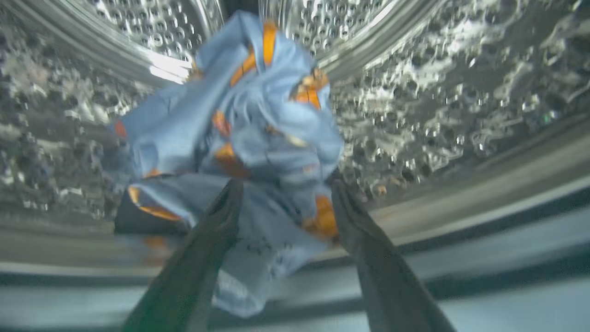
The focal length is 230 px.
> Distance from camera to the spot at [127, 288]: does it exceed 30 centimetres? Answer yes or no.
no
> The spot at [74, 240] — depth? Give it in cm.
14.1
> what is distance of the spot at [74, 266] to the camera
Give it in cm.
13.3
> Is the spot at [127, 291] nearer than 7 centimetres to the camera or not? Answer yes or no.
no
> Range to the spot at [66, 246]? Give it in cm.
13.9
